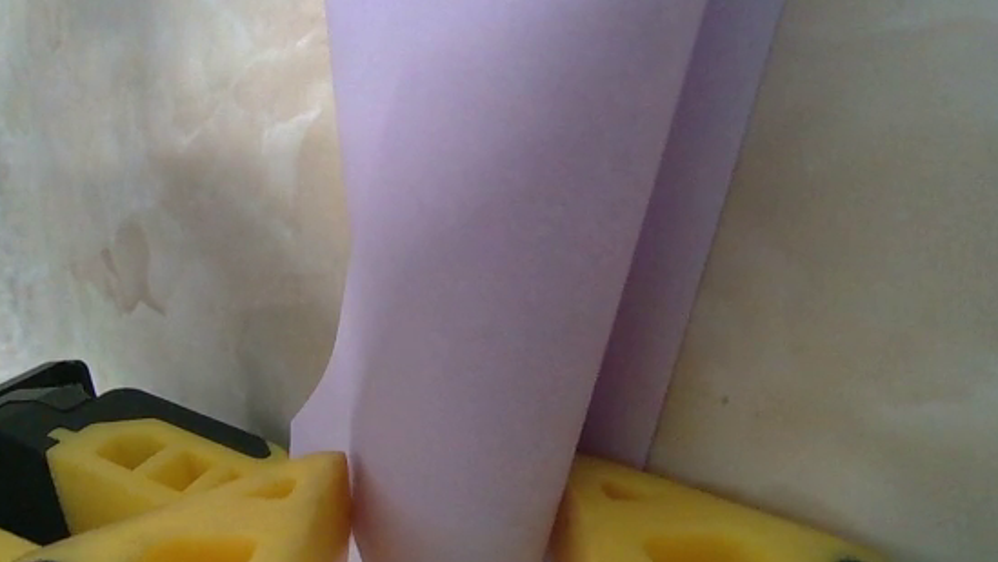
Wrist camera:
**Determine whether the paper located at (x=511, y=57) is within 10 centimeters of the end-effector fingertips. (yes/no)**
Yes.

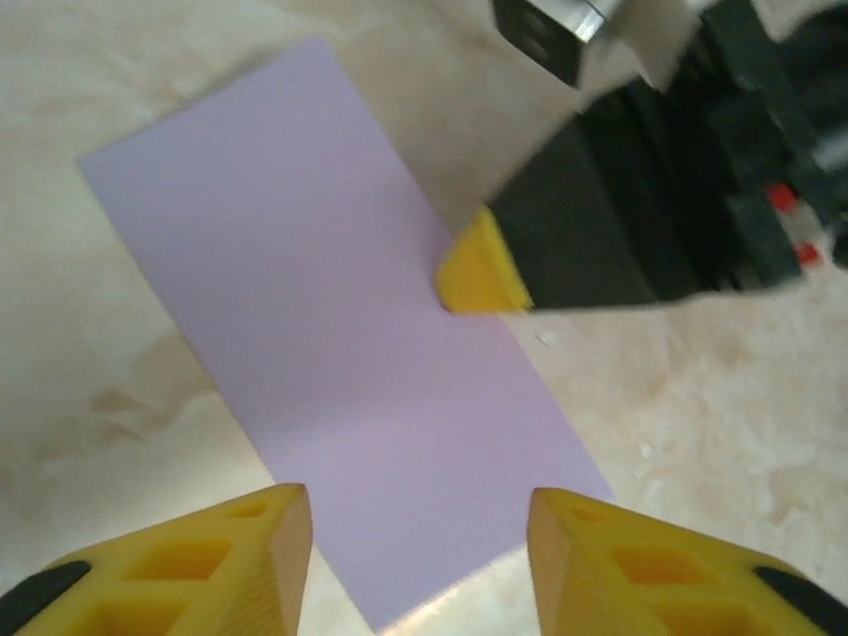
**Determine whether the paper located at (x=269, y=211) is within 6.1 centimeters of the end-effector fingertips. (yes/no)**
No.

